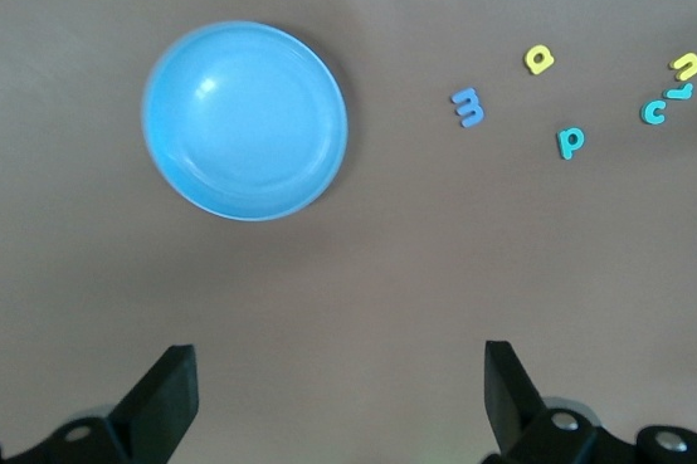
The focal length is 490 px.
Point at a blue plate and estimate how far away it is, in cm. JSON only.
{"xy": [245, 117], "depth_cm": 49.7}
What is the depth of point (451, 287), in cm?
55.7
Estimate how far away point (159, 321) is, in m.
0.560
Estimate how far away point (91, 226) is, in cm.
52.9
